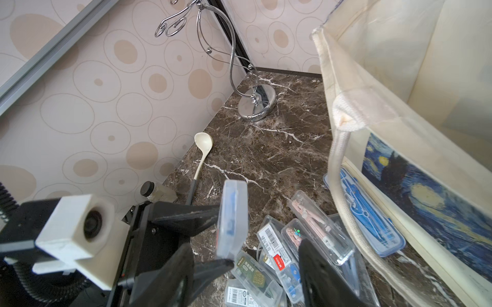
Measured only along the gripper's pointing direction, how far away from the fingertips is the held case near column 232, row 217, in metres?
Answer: 0.022 metres
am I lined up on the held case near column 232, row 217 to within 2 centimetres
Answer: Yes
